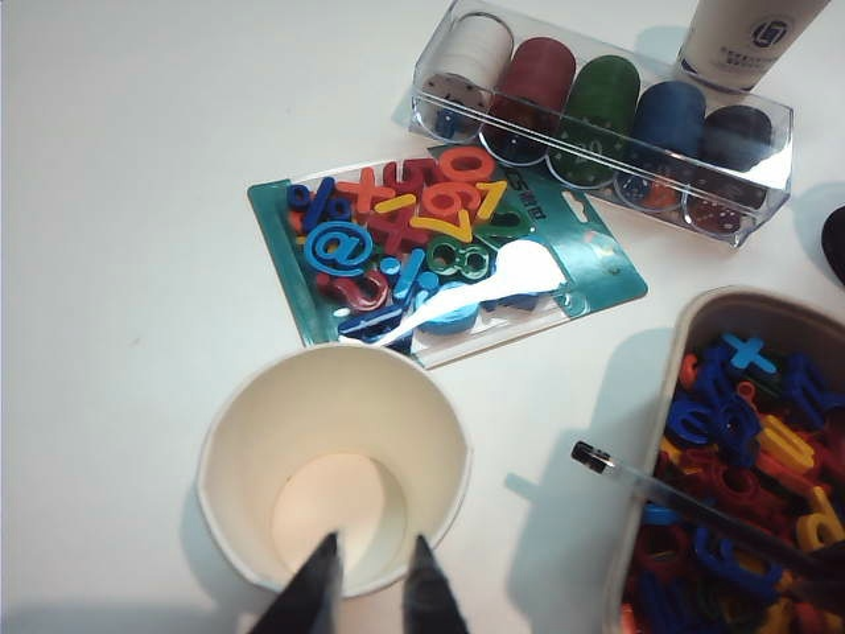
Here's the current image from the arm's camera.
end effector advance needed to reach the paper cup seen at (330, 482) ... 4.6 in
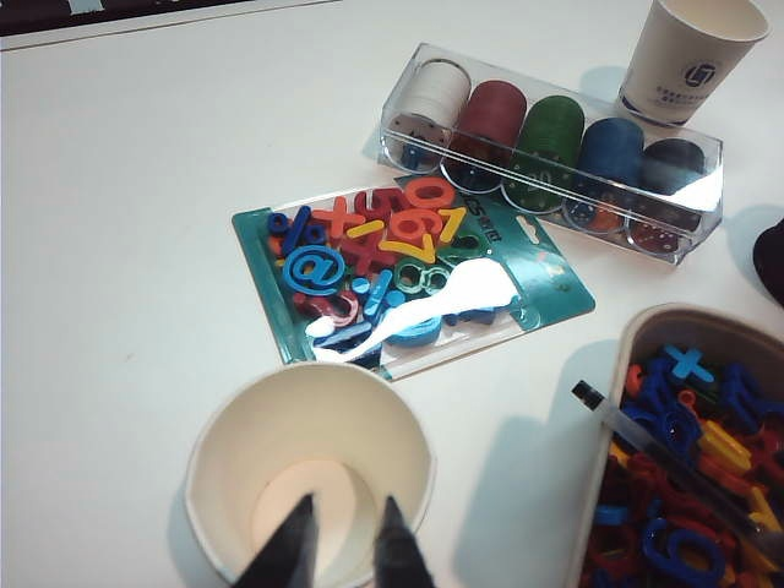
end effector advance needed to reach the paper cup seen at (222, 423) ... 2.8 in
